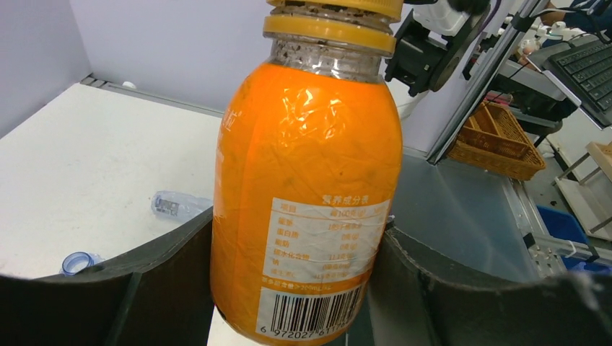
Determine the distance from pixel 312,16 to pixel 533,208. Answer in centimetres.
approximately 101.0 cm
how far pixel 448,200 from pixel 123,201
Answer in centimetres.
approximately 77.2 cm
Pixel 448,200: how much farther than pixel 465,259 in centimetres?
approximately 12.3 cm
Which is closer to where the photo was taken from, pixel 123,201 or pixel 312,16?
pixel 312,16
